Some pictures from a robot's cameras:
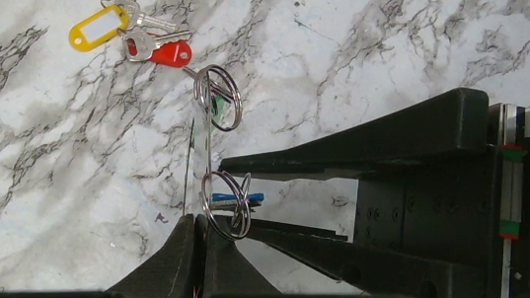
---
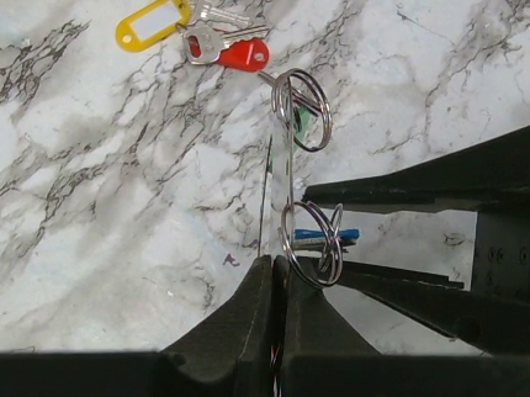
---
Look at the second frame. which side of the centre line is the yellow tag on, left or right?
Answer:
left
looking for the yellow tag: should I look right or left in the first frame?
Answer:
left
